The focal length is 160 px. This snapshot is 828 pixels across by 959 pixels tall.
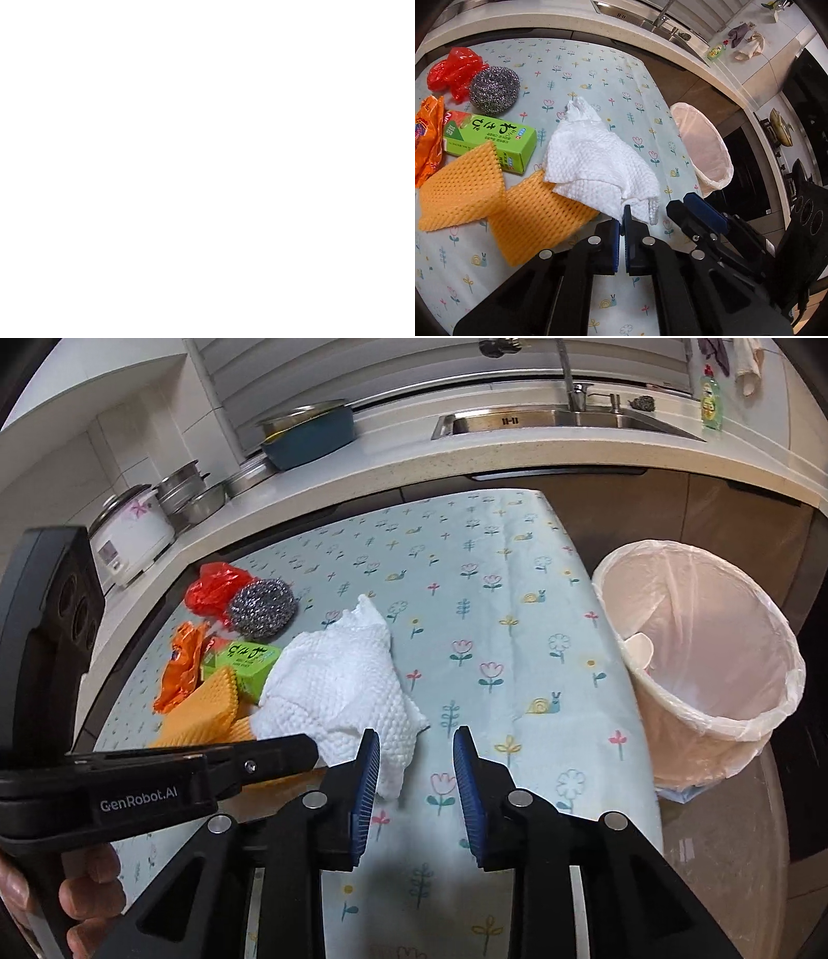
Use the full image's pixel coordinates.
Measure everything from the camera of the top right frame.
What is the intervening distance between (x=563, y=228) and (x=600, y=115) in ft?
0.515

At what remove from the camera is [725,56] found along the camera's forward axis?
29.64 inches

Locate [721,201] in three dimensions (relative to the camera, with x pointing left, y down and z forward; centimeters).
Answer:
(-70.8, 23.5, 95.2)

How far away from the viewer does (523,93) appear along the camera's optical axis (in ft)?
0.574

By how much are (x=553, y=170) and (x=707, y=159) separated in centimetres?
47.6

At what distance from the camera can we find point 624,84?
27.1 centimetres

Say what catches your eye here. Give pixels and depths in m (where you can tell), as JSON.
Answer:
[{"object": "steel scourer", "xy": [494, 89]}, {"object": "orange wrapper", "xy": [427, 140]}, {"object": "red plastic bag", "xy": [453, 69]}, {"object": "green box", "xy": [493, 138], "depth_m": 0.112}, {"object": "orange foam net", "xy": [536, 215]}, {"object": "crumpled white paper towel", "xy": [596, 160], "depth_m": 0.122}]

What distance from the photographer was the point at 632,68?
0.318 meters

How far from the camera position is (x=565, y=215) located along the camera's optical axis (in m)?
0.128

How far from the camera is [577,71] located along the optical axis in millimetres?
238

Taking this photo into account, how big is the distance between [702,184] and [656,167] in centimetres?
15.4

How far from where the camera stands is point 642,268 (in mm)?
67

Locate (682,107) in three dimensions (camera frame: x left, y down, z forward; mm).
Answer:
(-166, -165, 394)

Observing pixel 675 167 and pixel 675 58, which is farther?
pixel 675 58

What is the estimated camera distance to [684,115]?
1.407 ft

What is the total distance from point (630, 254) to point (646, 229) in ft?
0.077

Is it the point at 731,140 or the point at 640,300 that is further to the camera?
the point at 731,140

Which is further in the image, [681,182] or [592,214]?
[681,182]
